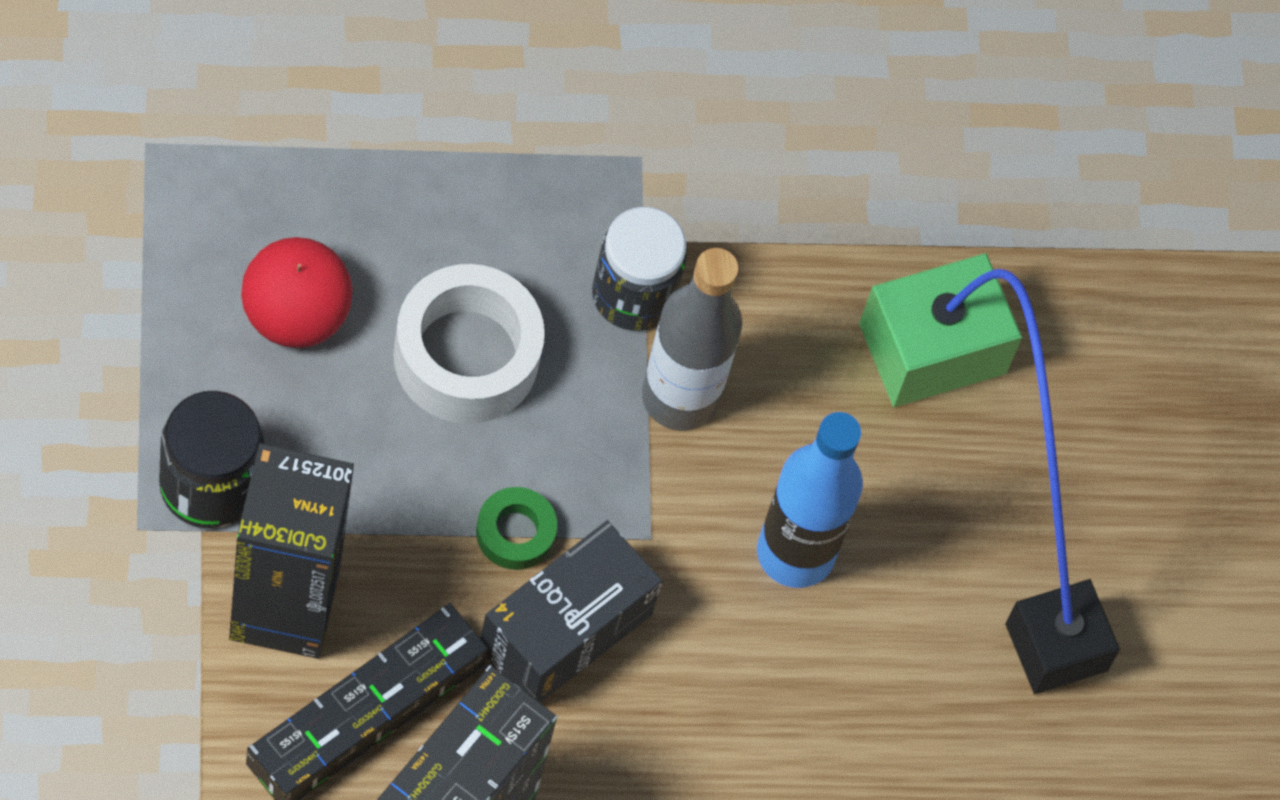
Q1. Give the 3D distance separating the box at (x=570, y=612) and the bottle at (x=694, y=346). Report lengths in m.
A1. 0.21

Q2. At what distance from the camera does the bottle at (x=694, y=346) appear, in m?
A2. 3.53

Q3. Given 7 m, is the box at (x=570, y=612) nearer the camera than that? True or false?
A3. true

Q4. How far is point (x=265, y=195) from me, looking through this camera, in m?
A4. 3.70

